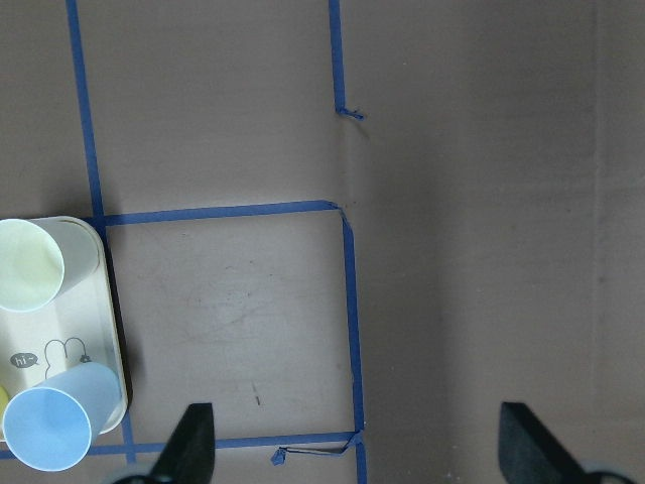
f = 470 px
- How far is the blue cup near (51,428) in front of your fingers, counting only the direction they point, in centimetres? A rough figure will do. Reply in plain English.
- Only counting the approach direction, the blue cup near (51,428) is forward of the fingertip plane by 26 cm.
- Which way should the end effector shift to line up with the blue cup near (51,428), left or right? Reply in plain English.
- Aligning the TCP with the blue cup near (51,428) requires a shift to the left.
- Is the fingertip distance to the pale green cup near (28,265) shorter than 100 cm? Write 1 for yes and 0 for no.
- 1
